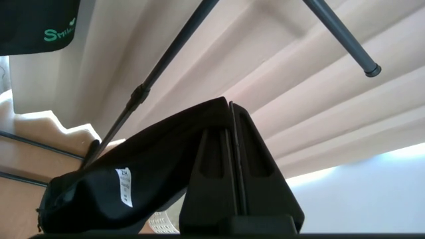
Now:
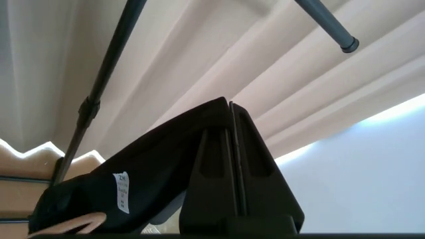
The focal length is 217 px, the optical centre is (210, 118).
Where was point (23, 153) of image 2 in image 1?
[67, 129]
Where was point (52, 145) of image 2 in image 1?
[91, 127]
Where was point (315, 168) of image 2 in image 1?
[331, 193]
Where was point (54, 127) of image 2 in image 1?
[96, 111]
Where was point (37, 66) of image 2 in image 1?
[99, 56]
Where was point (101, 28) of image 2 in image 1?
[158, 31]
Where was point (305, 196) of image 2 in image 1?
[317, 218]
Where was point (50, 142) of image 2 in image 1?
[89, 124]
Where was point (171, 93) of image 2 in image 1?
[204, 96]
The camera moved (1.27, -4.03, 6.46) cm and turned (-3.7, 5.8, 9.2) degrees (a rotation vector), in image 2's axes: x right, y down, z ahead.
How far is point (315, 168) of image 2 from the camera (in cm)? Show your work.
Match in image 1: (331, 193)
Lens distortion: small
Corrected for the turn = (331, 193) rotated by (3.7, -5.8, -9.2) degrees = (310, 157)
Parallax in y = 157 - 168 = -11 px
Pixels from centre = 157 - 118 = 39 px
Depth = (focal length * move down - pixels from centre * move ahead) / parallax = (217 * (-4.03) - 39 * 6.46) / (-11) = (-874.51 - 251.94) / (-11) = -1126.45 / (-11) = 102.4 cm
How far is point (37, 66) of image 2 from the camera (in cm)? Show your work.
Match in image 1: (99, 56)
Lens distortion: small
Corrected for the turn = (99, 56) rotated by (3.7, -5.8, -9.2) degrees = (57, 58)
Parallax in x = 57 - 37 = 20 px
Pixels from centre = 57 - 210 = -153 px
Depth = (focal length * move right - pixels from centre * move ahead) / parallax = (217 * 1.27 - (-153) * 6.46) / 20 = (275.59 - (-988.38)) / 20 = 1263.97 / 20 = 63.2 cm
